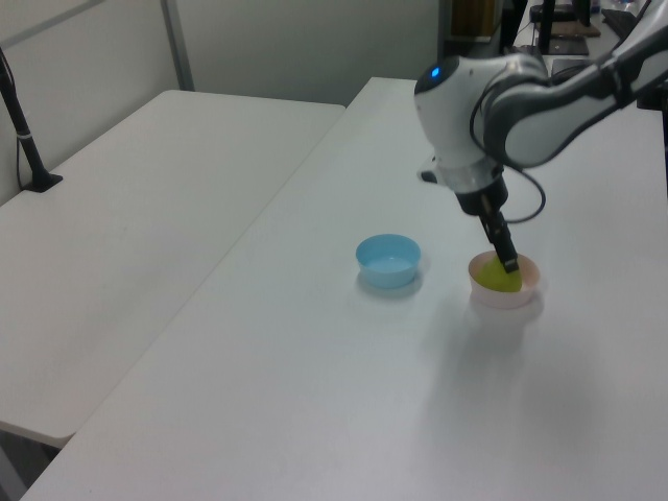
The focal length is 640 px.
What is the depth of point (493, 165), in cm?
90.4
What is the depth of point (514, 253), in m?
0.95
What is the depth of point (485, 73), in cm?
83.4
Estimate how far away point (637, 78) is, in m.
0.74
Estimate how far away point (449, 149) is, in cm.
88.5
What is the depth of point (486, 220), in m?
0.96
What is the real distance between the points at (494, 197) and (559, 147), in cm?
16.8
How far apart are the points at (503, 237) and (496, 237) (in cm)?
1.1
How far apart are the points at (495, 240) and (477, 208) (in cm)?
5.5
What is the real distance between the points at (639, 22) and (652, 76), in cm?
6.6
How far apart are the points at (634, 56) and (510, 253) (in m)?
0.33
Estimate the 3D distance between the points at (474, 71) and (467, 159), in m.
0.12
